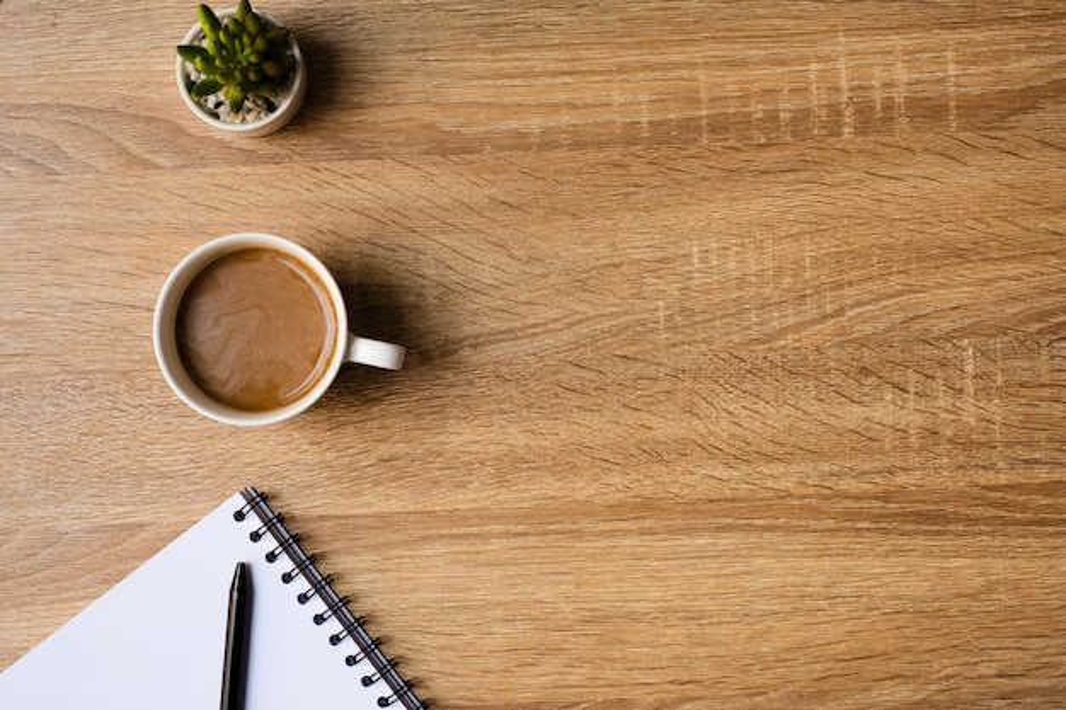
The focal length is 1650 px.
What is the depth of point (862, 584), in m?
0.76
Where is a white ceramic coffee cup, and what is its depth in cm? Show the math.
Location: (338, 356)
Opposite edges: (155, 314), (402, 358)
Span in the image = √((402 − 155)² + (358 − 314)²) = 251 px
Actual span ≈ 11.3 cm
Distance from the camera = focal length × actual span / span in the image = 1650 × 11.3 / 251 = 74.3 cm
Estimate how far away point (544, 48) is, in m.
0.78
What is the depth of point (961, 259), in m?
0.78
